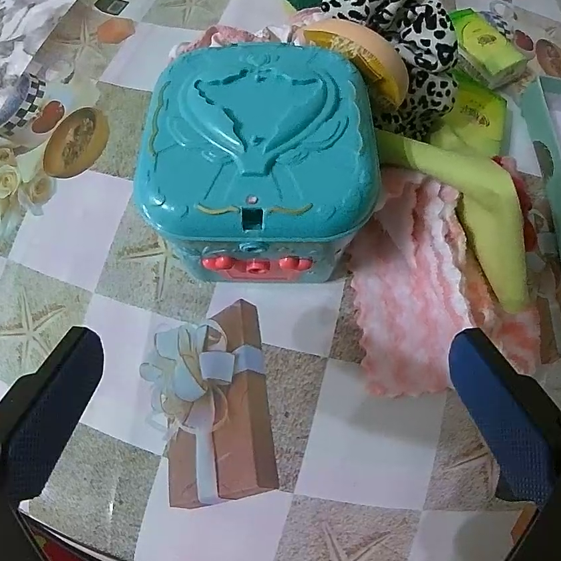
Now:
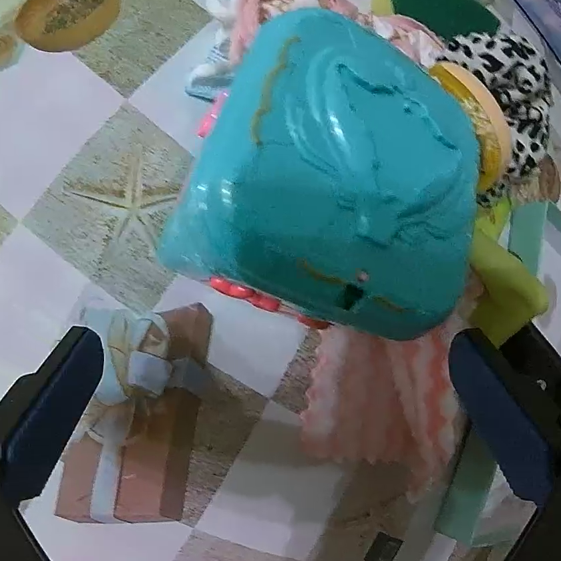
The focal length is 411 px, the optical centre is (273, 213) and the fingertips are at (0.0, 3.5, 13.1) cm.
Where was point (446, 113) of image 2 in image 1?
[303, 61]
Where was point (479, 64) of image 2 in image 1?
[349, 6]
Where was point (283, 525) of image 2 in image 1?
[383, 474]
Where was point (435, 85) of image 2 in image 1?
[293, 47]
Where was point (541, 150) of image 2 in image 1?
[450, 34]
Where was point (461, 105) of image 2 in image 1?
[329, 46]
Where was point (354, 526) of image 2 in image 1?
[468, 462]
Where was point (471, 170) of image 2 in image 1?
[347, 88]
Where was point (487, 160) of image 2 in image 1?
[374, 72]
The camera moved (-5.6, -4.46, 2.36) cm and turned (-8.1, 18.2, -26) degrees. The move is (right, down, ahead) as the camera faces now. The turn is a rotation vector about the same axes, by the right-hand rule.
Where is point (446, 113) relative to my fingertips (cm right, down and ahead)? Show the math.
Same point in image 1: (303, 61)
Lens distortion: noticeable, but triangulation still works here
Without the rotation = (303, 61) rotated by (8.1, -18.2, 26) degrees = (255, -7)
Shift in x = 255 − 446 = -191 px
Pixels from centre = 255 − 273 = -18 px
Depth = (focal length × move right − pixels from centre × move ahead) ÷ shift = (411 × (-5.6) − (-18) × 2.36) ÷ (-191) = (-2301.6 − (-42.48)) ÷ (-191) = -2259.12 ÷ (-191) = 11.8 cm
Right of the camera ≈ 5.4 cm
Down from the camera ≈ -3.2 cm
Offset = (right, down, depth) − fingertips = (5.4, -3.2, 11.8) − (0.0, 3.5, 13.1) = (5.4, -6.7, -1.3) cm
Between the fingers? no
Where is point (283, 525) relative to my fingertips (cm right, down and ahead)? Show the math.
Same point in image 1: (383, 474)
Lens distortion: noticeable, but triangulation still works here
Without the rotation = (383, 474) rotated by (8.1, -18.2, 26) degrees = (147, 394)
Shift in x = 147 − 283 = -136 px
Pixels from centre = 147 − 273 = -126 px
Depth = (focal length × move right − pixels from centre × move ahead) ÷ shift = (411 × (-5.6) − (-126) × 2.36) ÷ (-136) = (-2301.6 − (-297.36)) ÷ (-136) = -2004.24 ÷ (-136) = 14.7 cm
Right of the camera ≈ 0.5 cm
Down from the camera ≈ 14.1 cm
Offset = (right, down, depth) − fingertips = (0.5, 14.1, 14.7) − (0.0, 3.5, 13.1) = (0.5, 10.6, 1.6) cm
Between the fingers? no
